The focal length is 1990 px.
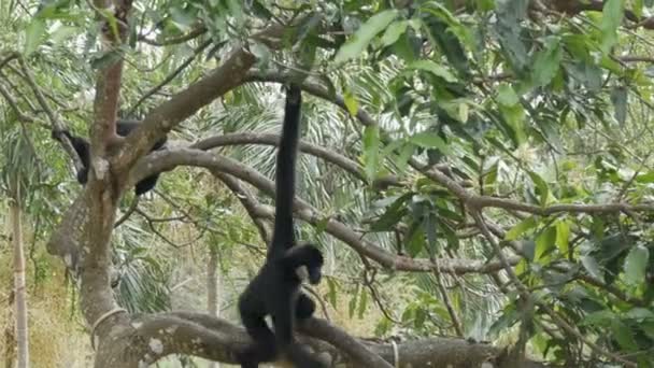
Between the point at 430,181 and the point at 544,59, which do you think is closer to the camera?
the point at 544,59

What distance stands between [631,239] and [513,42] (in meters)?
2.18

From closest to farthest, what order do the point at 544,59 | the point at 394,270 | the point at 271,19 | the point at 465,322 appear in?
the point at 544,59, the point at 271,19, the point at 394,270, the point at 465,322

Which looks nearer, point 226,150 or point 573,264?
point 573,264

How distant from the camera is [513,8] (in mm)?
4148

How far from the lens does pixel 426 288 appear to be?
13.1 meters

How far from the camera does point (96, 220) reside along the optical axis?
7.73m

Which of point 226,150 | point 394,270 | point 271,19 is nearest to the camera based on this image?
point 271,19

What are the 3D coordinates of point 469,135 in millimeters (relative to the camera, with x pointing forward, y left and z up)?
(4730, -338, 116)

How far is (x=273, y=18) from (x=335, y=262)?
31.3 ft

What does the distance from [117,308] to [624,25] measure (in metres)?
2.80

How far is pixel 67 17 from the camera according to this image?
14.3 feet

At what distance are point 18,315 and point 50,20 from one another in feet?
26.8

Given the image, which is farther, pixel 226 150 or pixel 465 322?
pixel 226 150

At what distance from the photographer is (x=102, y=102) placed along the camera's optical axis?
744 cm

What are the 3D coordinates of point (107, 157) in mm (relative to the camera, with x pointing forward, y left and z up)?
(7582, 836, 100)

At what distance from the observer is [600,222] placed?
6.43 meters

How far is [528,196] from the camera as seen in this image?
6.84 m

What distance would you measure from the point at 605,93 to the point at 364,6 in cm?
160

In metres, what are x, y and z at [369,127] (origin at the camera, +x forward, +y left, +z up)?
(4.88, -0.10, 0.14)

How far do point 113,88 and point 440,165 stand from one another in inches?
49.1

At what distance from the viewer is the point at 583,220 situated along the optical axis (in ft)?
22.4

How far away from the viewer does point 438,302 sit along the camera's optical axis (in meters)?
8.96
